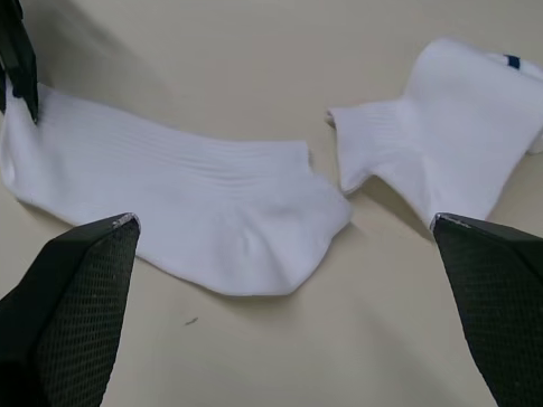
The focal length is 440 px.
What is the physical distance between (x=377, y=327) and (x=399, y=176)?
0.08 metres

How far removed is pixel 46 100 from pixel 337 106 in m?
0.17

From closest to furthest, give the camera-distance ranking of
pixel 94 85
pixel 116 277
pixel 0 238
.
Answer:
pixel 116 277 < pixel 0 238 < pixel 94 85

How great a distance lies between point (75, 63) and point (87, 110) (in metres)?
0.05

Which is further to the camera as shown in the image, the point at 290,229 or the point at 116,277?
the point at 290,229

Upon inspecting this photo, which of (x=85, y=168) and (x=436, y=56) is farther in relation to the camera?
(x=436, y=56)

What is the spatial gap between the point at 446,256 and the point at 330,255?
0.10 meters

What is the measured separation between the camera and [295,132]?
9.72 inches

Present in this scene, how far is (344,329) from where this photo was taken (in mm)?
184

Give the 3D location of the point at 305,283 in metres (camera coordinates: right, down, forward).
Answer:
(0.015, 0.035, 0.195)

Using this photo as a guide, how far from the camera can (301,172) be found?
0.754 feet

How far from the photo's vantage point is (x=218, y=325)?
17.9cm

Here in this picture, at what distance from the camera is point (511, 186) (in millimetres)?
237

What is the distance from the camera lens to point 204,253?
0.20m

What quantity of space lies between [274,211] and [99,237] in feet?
0.46

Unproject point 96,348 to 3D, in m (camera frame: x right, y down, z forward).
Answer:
(-0.030, 0.025, 0.075)

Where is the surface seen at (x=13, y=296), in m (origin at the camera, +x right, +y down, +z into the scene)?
(-0.038, 0.014, 0.063)

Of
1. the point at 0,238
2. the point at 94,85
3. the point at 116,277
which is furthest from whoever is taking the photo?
the point at 94,85

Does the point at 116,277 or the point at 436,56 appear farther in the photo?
the point at 436,56

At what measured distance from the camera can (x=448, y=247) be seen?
0.10 metres

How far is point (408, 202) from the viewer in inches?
8.71

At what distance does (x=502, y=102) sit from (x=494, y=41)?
9.0 centimetres

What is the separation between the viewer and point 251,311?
185 millimetres
